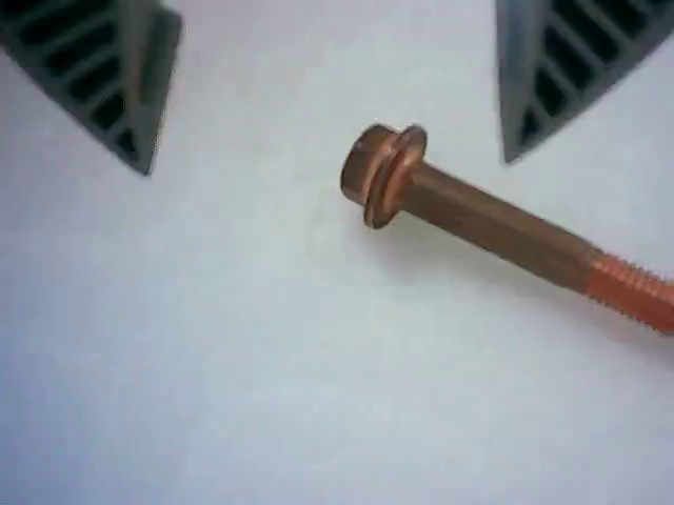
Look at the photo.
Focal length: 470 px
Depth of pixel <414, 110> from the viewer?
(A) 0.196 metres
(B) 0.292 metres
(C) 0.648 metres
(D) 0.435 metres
(A) 0.196 metres
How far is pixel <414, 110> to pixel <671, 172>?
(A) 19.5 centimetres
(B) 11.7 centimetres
(B) 11.7 centimetres
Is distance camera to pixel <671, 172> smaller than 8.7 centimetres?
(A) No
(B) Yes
(A) No
